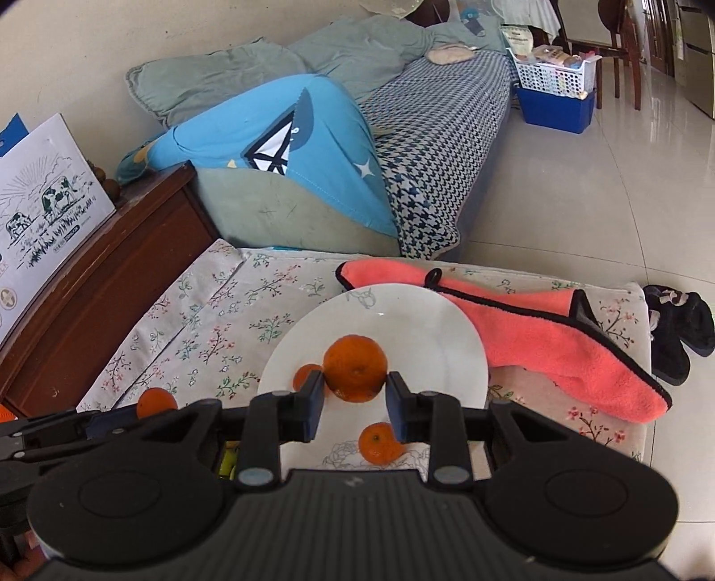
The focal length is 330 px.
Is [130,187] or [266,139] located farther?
[130,187]

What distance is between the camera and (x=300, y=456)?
0.819 feet

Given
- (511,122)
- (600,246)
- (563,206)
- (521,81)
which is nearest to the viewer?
(600,246)

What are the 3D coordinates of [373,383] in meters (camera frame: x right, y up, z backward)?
(0.009, -0.035, -0.138)

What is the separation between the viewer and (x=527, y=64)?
42.81 inches

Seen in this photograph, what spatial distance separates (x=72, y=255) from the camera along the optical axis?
1.188 feet

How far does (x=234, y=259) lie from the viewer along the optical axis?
50.5 centimetres

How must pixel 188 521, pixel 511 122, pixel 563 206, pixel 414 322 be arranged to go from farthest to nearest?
pixel 511 122, pixel 563 206, pixel 414 322, pixel 188 521

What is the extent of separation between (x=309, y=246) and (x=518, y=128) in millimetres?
1451

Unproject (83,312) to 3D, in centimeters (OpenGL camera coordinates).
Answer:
(-37.7, -1.6, -35.4)

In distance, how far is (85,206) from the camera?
1.216 ft

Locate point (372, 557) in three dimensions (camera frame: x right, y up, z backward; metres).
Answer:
(0.003, -0.037, -0.038)

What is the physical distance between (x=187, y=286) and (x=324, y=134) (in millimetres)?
306

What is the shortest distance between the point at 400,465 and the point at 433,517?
18.9 cm

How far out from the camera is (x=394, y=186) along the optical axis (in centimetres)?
43.6

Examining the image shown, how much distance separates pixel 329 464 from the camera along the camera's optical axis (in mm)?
238

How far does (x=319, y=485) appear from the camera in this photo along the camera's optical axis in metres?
0.055

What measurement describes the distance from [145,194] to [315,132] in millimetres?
281

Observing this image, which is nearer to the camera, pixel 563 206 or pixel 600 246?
pixel 600 246

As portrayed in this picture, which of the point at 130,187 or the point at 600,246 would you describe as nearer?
the point at 130,187

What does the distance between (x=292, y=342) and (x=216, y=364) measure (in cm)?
11.1

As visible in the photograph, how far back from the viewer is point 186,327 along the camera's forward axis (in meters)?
0.447

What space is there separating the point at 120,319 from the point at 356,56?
1136 mm
